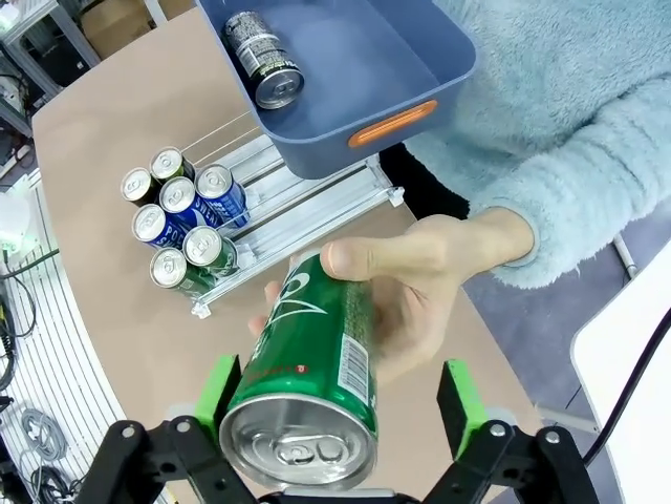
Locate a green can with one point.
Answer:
(315, 369)

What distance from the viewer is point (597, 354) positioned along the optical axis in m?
0.57

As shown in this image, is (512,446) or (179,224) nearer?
(512,446)

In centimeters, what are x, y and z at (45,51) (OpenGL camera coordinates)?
(-167.7, 121.1, -147.0)

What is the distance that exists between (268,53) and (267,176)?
0.31 metres

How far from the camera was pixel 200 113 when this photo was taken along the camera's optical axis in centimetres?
65.3

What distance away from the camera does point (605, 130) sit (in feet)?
1.06

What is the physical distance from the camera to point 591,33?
27.2 centimetres

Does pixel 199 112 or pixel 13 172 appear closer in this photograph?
pixel 199 112

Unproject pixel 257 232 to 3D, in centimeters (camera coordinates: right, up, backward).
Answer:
(-12.3, 4.5, -59.9)

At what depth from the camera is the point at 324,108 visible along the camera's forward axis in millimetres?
358

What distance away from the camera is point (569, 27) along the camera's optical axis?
0.930 feet

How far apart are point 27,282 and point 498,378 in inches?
41.65

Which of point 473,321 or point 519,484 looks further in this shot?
point 473,321

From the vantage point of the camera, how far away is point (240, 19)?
330 mm

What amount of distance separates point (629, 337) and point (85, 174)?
113.6 centimetres

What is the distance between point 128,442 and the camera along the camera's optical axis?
8.3cm

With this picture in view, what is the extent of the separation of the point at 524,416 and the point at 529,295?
3.689ft
